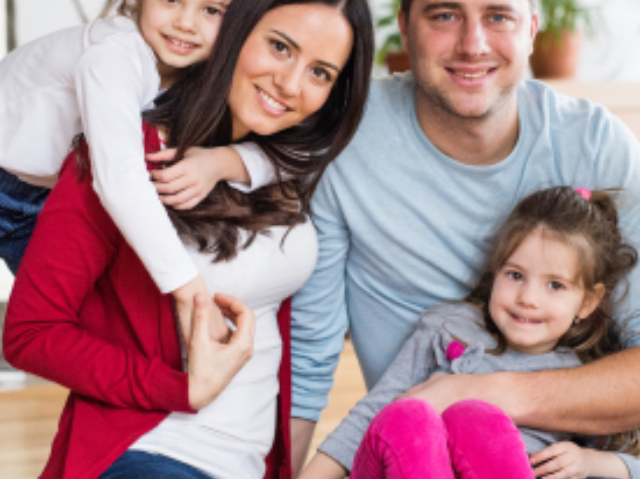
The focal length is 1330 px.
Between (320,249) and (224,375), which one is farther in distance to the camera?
(320,249)

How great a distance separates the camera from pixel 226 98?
5.78ft

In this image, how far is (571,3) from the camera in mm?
4684

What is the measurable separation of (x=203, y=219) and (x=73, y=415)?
296mm

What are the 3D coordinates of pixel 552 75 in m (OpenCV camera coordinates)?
(0.83, -0.58, 4.73)

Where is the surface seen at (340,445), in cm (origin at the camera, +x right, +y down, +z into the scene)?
(3, 28, 178)

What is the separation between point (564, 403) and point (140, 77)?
0.69 metres

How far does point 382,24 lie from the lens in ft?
15.4

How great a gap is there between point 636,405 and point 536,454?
144 mm

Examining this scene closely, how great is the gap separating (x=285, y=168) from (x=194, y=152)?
0.15m

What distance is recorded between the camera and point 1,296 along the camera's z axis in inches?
164

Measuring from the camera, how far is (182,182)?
1.66m

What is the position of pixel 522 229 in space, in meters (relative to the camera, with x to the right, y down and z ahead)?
(0.27, -0.01, 1.79)

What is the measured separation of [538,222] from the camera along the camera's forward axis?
1782mm

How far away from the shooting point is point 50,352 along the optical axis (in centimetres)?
162

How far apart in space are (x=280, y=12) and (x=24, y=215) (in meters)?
0.56

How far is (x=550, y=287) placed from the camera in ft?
5.79

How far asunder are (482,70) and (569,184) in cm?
22

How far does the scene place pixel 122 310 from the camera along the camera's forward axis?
1.72 metres
